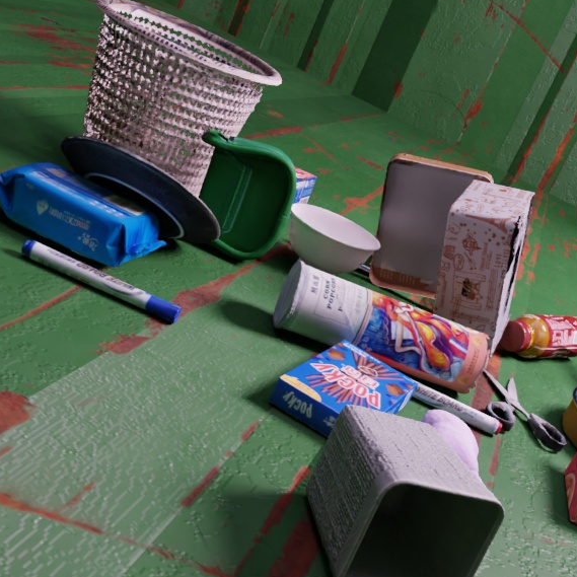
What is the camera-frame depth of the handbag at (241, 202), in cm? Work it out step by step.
Opposite edges: (246, 139), (246, 259)
Actual size parallel to the image plane ≈ 13.6 cm
Size in pixels = 259 - 139 = 120 px
Focal length ≈ 930 px
Depth = focal length · actual size / size in pixels = 930 · 13.6 / 120 = 105.4 cm
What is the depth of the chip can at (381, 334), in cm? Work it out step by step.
Opposite edges: (280, 291), (482, 371)
Actual size parallel to the image plane ≈ 22.1 cm
Size in pixels = √((482 - 280)² + (371 - 291)²) = 217 px
Depth = focal length · actual size / size in pixels = 930 · 22.1 / 217 = 94.7 cm
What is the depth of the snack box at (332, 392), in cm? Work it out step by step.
Opposite edges: (269, 403), (415, 382)
Actual size parallel to the image plane ≈ 13.1 cm
Size in pixels = √((415 - 269)² + (403 - 382)²) = 148 px
Depth = focal length · actual size / size in pixels = 930 · 13.1 / 148 = 82.3 cm
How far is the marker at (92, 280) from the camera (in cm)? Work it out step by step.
Opposite edges: (22, 246), (178, 317)
Actual size parallel to the image plane ≈ 15.1 cm
Size in pixels = √((178 - 22)² + (317 - 246)²) = 171 px
Depth = focal length · actual size / size in pixels = 930 · 15.1 / 171 = 82.1 cm
